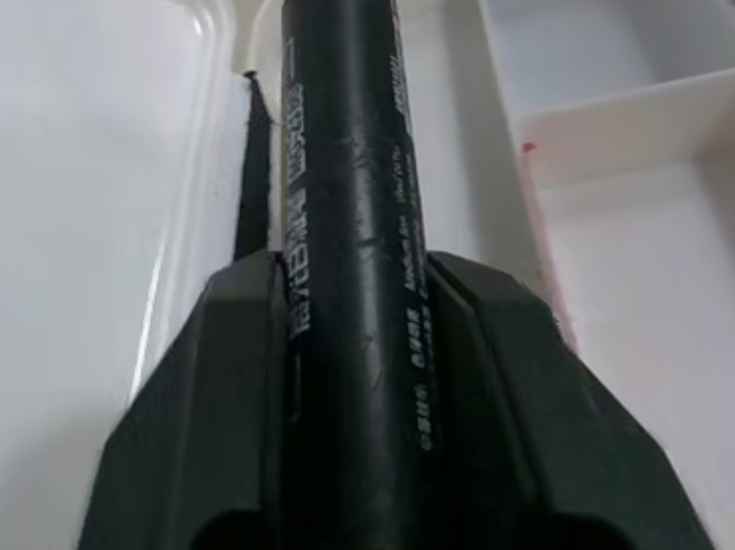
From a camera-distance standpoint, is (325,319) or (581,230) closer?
(325,319)

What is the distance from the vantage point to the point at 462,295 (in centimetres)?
8.3

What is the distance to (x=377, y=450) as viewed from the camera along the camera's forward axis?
0.242ft

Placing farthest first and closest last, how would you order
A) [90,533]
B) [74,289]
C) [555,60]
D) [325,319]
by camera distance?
[555,60] > [74,289] > [325,319] > [90,533]

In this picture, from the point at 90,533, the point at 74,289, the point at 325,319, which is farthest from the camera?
the point at 74,289

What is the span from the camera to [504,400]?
2.66 inches

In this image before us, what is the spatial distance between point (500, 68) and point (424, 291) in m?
0.076

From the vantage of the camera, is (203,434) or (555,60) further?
(555,60)

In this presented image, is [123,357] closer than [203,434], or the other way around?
[203,434]

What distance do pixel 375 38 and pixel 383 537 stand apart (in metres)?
0.072

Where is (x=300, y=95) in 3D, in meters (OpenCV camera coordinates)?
(-0.009, -0.025, 0.108)

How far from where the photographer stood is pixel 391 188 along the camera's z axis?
0.096 metres

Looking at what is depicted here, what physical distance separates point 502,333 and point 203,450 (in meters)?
0.030

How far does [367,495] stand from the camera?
0.236 feet

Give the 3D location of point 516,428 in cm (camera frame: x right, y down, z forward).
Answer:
(1.2, 1.2, 6.5)

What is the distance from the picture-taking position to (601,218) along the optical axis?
0.142 metres

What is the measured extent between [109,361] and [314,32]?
58mm

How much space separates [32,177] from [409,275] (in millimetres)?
67

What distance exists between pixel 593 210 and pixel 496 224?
2.0 cm

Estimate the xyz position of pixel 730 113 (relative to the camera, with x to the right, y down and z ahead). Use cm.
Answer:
(6.1, -2.8, 13.6)

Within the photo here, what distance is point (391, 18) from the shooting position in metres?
0.118

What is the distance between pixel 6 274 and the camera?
0.109m

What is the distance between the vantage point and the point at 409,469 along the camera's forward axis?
2.91 inches
